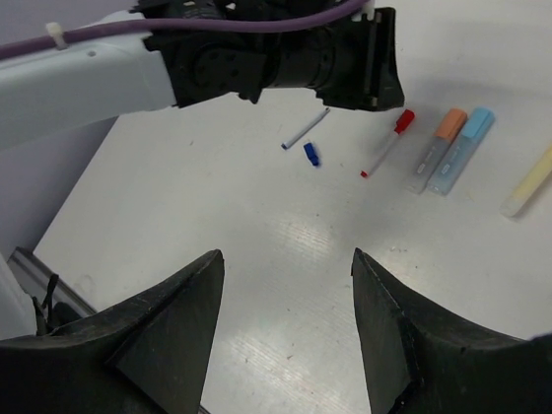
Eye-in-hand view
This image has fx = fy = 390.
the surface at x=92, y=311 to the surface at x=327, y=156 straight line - 44 cm
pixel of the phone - not found
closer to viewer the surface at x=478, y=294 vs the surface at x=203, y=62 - the surface at x=203, y=62
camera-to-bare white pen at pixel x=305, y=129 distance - 57 cm
